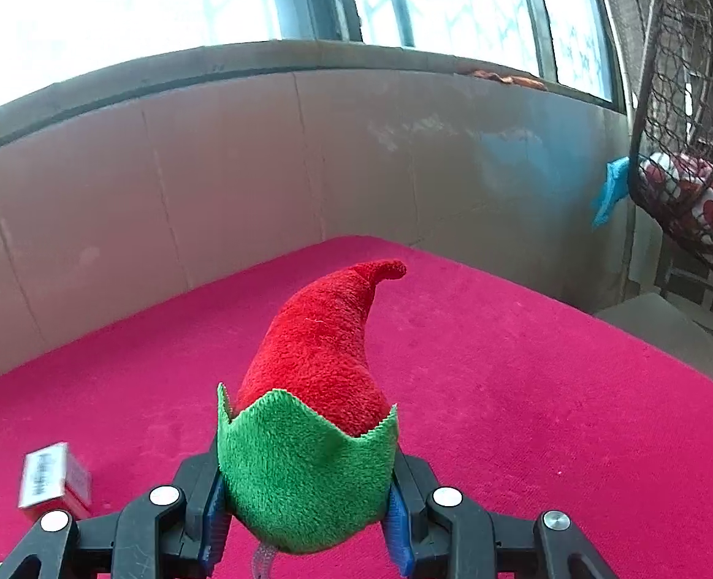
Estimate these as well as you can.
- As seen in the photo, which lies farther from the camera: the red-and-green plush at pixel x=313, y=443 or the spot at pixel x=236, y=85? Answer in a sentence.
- Of the pair the red-and-green plush at pixel x=313, y=443 and the spot at pixel x=236, y=85, the one farther out is the spot at pixel x=236, y=85.
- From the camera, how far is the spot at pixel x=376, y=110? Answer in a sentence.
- The z-distance from the camera to the spot at pixel x=376, y=110 is 51.5 cm.
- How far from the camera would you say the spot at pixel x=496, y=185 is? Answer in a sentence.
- Seen from the camera, the spot at pixel x=496, y=185 lies at a depth of 74.0 cm.
